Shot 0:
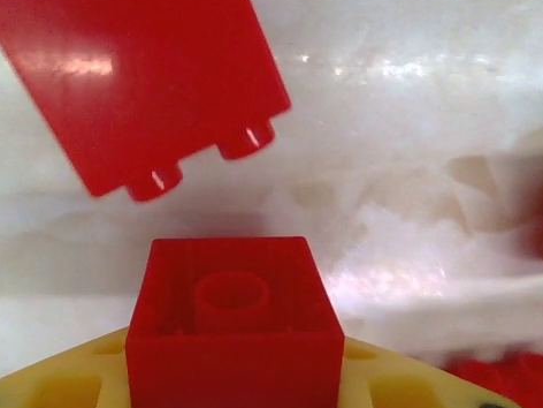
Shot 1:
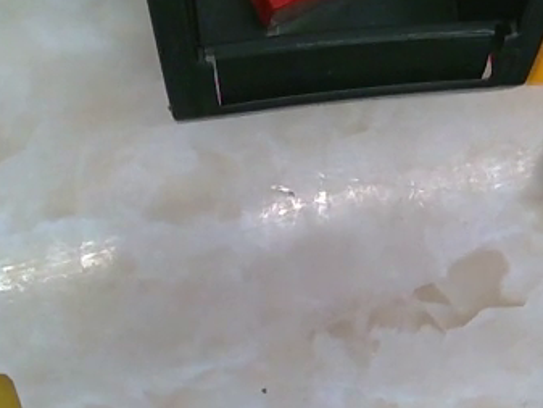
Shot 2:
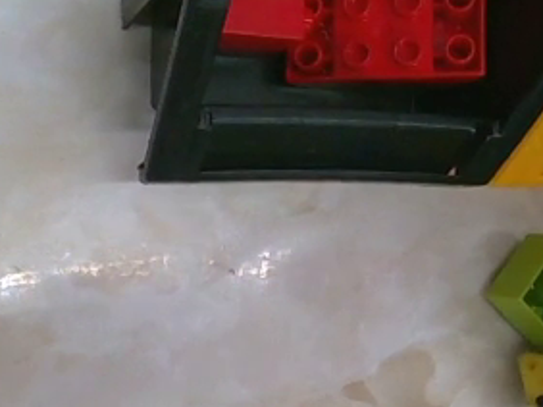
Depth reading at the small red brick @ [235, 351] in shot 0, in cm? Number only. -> 6.2
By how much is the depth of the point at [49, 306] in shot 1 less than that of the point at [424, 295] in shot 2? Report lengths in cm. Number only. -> 5.6
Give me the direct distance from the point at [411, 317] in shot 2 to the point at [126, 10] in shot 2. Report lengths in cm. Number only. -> 15.0
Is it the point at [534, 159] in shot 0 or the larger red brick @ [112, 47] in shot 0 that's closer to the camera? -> larger red brick @ [112, 47] in shot 0
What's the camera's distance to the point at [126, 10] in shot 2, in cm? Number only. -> 23.8
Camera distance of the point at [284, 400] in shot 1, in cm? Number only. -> 24.1
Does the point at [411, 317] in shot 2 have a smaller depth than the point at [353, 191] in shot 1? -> No
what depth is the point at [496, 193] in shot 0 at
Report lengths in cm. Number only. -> 11.1
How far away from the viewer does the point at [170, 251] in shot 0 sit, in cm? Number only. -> 8.3
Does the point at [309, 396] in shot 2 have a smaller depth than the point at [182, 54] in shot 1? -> No
